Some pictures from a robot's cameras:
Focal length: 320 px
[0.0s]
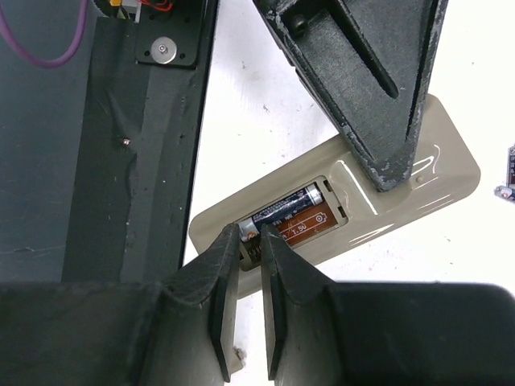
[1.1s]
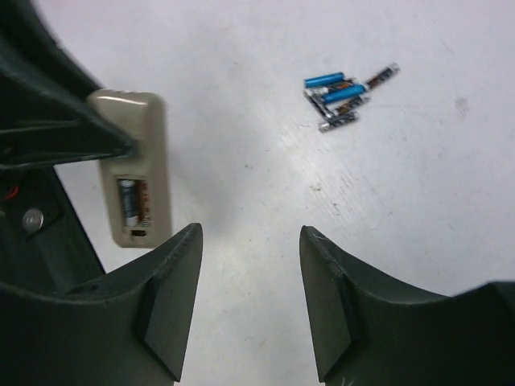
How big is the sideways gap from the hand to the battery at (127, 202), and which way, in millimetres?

left 92 mm

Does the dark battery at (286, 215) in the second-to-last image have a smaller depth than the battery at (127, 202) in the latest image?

yes

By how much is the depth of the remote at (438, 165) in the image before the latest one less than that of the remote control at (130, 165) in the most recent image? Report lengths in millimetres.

94 mm

